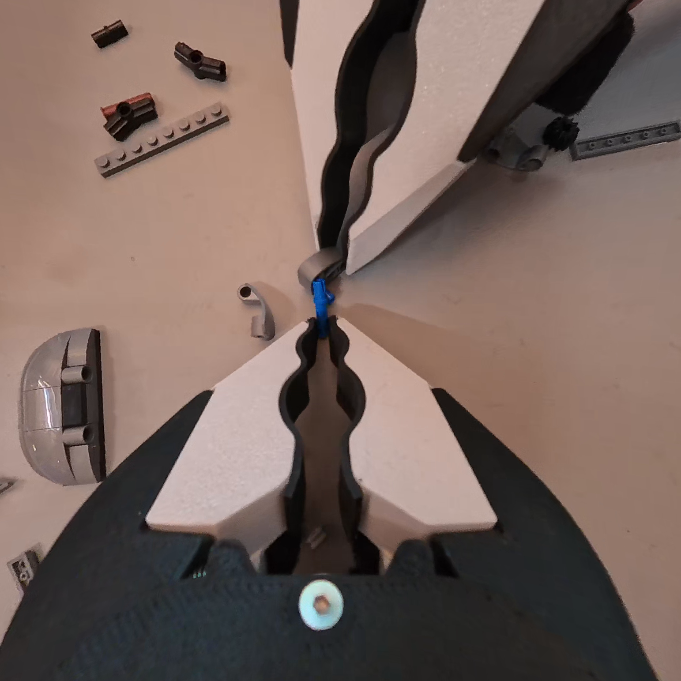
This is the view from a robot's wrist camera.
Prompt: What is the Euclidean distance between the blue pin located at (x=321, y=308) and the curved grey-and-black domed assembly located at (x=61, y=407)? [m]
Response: 0.111 m

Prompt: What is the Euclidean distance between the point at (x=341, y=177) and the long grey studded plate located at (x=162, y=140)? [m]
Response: 0.094 m

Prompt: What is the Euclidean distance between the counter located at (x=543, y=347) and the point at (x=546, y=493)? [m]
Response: 0.103 m

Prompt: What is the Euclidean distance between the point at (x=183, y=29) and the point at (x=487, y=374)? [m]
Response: 0.218 m

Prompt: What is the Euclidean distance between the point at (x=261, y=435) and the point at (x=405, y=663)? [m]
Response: 0.049 m

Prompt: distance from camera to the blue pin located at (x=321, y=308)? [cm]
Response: 14.5 cm

